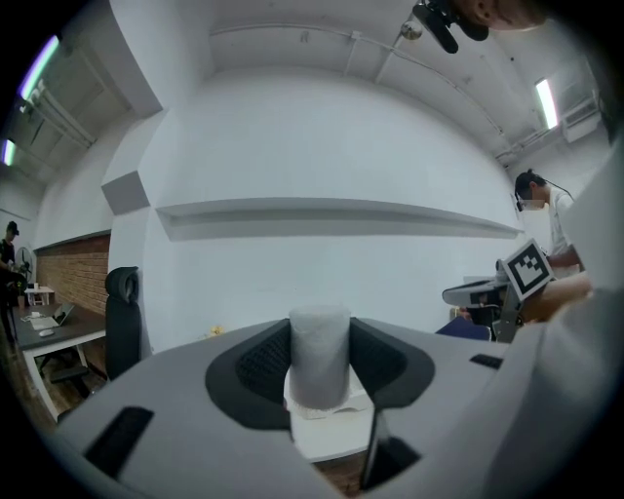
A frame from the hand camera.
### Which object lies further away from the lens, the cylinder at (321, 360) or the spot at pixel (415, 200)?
That would be the spot at pixel (415, 200).

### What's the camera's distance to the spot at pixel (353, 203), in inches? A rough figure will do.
29 inches.

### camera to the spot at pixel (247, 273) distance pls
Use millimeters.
It's roughly 722 millimeters from the lens.

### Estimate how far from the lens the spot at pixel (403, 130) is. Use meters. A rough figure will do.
It's 0.86 meters away.

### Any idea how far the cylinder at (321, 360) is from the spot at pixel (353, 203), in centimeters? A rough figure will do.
My estimate is 76 centimeters.

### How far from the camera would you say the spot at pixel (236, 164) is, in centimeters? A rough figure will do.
Close to 62 centimeters.

